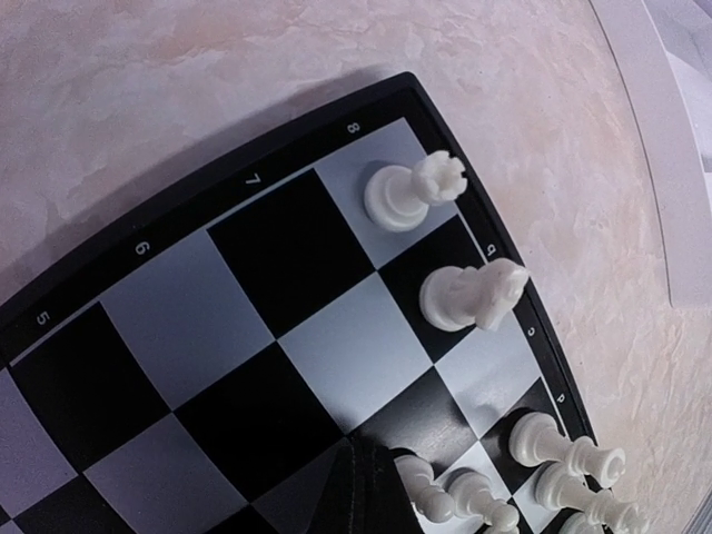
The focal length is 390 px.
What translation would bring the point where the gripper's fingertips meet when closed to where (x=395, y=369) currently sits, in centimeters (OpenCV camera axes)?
(0.9, -2.3, 0.9)

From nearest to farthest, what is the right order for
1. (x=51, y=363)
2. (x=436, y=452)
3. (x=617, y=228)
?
(x=51, y=363) → (x=436, y=452) → (x=617, y=228)

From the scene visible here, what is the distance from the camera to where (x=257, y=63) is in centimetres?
11.2

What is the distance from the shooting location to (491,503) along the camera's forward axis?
0.317 feet

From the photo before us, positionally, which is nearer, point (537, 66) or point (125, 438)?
point (125, 438)

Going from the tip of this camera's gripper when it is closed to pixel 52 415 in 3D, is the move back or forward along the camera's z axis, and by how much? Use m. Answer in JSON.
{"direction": "back", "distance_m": 0.023}

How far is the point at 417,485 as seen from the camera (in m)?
0.09

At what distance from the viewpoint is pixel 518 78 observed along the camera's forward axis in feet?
0.50

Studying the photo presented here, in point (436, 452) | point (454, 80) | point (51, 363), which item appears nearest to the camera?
point (51, 363)

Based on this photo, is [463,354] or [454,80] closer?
[463,354]

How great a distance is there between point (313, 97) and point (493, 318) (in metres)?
0.09

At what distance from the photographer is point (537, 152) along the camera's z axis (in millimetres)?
151

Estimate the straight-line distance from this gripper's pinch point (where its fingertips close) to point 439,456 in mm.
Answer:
27

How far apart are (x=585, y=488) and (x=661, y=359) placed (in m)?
0.13

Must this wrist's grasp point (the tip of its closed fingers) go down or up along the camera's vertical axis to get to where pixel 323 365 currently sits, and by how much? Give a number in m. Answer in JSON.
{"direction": "up", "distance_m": 0.026}

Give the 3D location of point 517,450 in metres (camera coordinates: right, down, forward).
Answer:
(0.052, 0.059, 0.112)

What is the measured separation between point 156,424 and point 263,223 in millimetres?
56

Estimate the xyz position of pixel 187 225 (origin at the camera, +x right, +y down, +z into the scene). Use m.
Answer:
(-0.040, -0.010, 0.087)

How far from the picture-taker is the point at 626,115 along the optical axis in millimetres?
185

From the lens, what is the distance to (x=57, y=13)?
8.7cm

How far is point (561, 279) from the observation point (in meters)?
0.15

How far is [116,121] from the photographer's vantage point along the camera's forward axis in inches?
3.78

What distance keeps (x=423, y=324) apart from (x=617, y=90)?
0.20 metres

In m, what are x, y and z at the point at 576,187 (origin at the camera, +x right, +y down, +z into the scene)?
(0.101, -0.037, 0.159)

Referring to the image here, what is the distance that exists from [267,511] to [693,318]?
0.935ft

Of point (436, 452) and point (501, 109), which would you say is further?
point (501, 109)

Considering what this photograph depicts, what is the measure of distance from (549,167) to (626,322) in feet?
0.30
